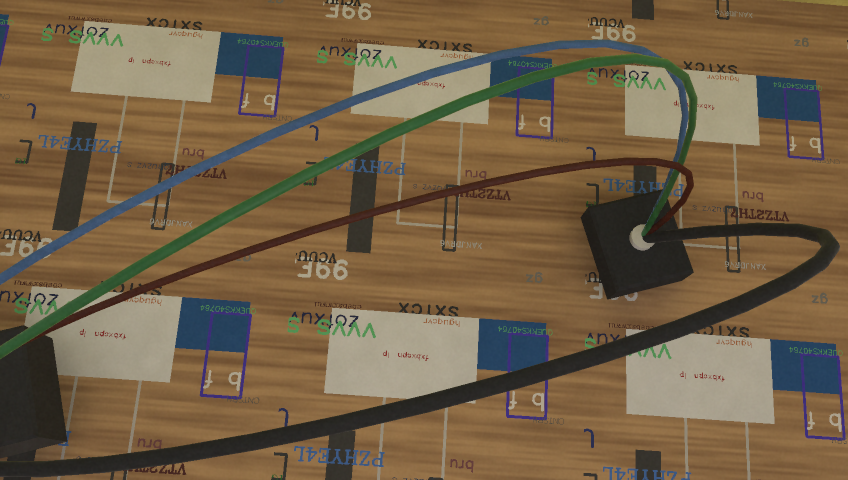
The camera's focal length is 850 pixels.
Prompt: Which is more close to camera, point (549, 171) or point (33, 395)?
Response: point (549, 171)

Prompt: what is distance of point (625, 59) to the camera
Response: 0.324 m

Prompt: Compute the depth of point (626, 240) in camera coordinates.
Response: 0.545 m

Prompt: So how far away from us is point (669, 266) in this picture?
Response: 0.542 m

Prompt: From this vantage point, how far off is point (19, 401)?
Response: 0.477 m

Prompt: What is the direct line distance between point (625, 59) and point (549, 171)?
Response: 0.092 m

